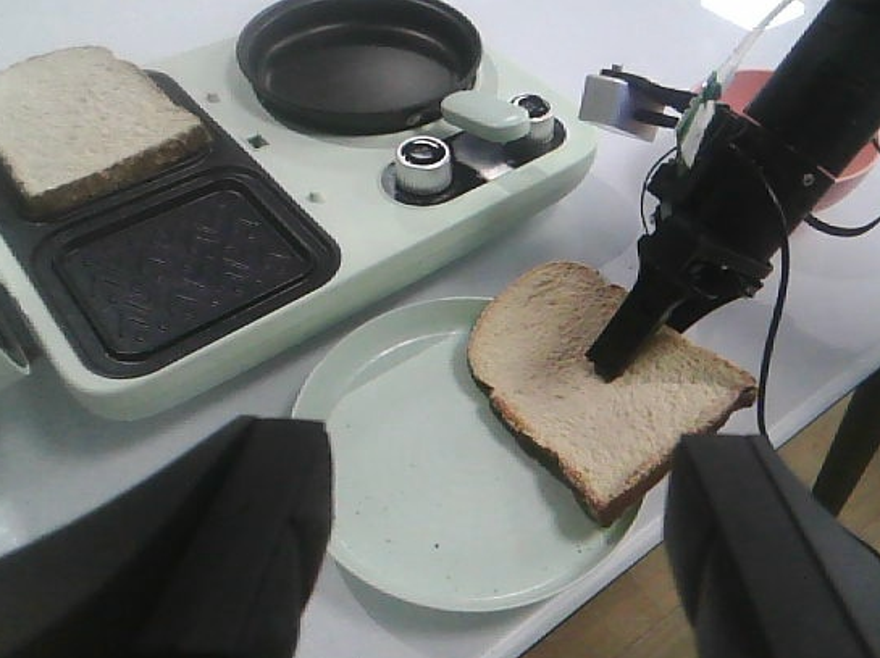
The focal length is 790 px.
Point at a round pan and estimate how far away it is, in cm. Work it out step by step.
Location: (347, 60)
Opposite edges: (238, 60), (478, 60)
Size in the image = 478 - 238 = 240 px
Actual size ~ 16.0 cm
Depth = focal length * actual size / size in the image = 790 * 16.0 / 240 = 52.7 cm
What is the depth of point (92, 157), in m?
0.47
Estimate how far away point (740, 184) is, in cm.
36.5
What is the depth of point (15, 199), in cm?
45.1
